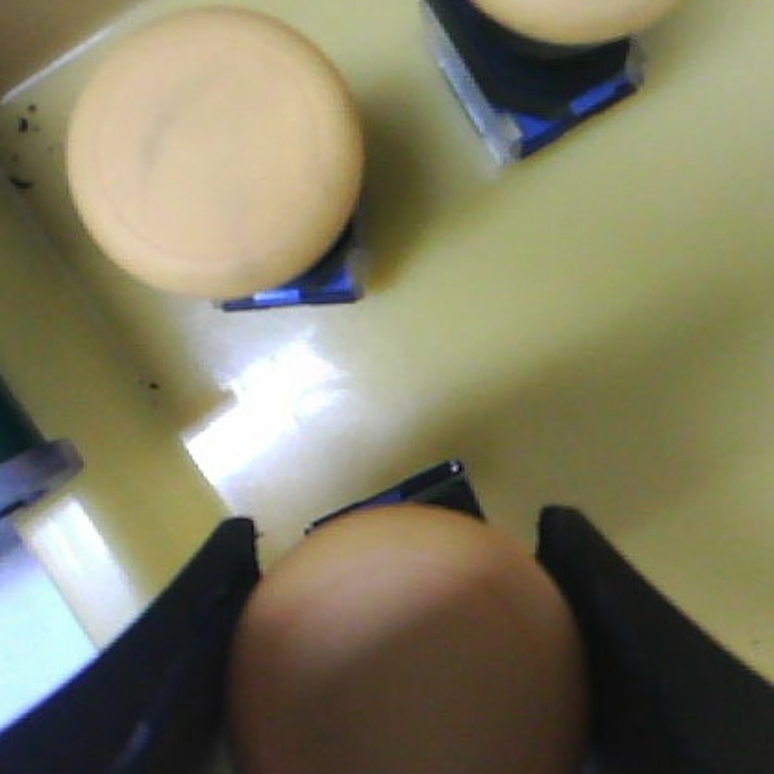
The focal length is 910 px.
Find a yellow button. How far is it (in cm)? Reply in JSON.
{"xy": [217, 134], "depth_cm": 11.7}
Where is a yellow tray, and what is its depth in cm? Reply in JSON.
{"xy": [702, 328], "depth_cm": 18.8}
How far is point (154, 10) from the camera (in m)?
0.193
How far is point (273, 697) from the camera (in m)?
0.087
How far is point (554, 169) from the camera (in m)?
0.190
